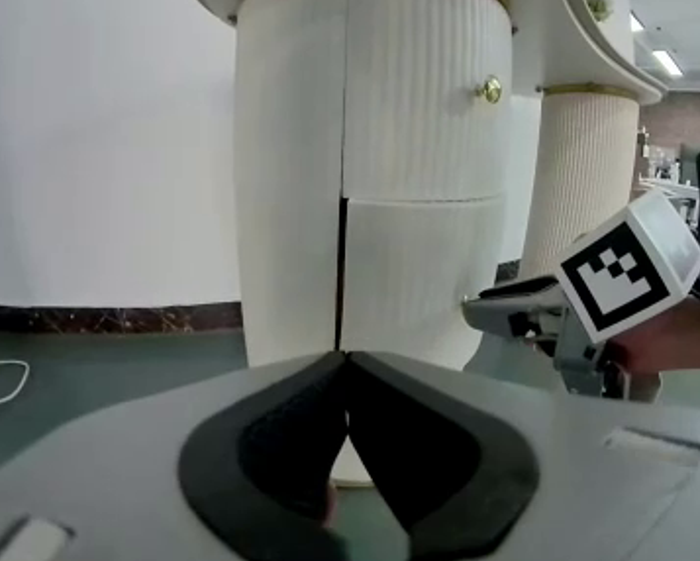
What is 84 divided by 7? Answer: 84 divided by 7 is 12.
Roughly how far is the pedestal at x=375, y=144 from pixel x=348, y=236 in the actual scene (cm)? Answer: 9.1 centimetres
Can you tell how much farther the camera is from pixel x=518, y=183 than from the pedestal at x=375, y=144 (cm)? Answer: 82.6 centimetres
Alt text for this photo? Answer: A gripper's view of a cream ribbed cabinet, with a second gripper bearing a square marker on the right.
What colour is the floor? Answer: Dark grey-green
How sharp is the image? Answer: Slightly soft and blurry
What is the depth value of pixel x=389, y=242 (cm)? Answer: 28.1 centimetres
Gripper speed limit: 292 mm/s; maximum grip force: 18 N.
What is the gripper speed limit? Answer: The gripper speed limit is 292 mm/s.
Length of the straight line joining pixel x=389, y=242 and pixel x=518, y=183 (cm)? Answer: 108.0 centimetres
